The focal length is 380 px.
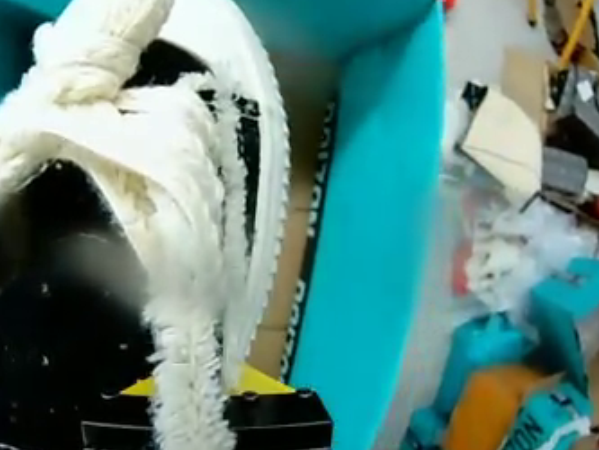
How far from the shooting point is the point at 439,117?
18.9 centimetres

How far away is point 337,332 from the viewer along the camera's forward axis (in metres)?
0.26

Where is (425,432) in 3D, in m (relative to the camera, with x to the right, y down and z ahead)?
(0.485, 0.717, 1.158)

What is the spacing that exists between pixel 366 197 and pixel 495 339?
1167mm

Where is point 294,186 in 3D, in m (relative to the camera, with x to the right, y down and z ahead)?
(-0.004, -0.033, 0.323)

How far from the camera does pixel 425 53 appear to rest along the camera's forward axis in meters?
0.20

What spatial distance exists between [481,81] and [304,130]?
117.9 cm

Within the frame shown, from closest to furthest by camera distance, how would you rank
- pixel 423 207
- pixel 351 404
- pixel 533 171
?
pixel 423 207, pixel 351 404, pixel 533 171

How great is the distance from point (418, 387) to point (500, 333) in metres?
0.35

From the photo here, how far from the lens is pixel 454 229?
1.17m

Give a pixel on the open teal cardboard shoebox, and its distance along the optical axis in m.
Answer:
[382,188], 0.235 m

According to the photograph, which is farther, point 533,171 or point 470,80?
point 470,80

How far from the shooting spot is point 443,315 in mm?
1203

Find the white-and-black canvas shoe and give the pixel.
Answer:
(83,279)

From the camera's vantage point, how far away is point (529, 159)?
1.05 metres

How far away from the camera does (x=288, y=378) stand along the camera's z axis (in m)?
0.32

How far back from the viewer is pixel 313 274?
12.08 inches

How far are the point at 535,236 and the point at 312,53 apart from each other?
1.17m

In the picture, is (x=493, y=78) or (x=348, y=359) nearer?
(x=348, y=359)
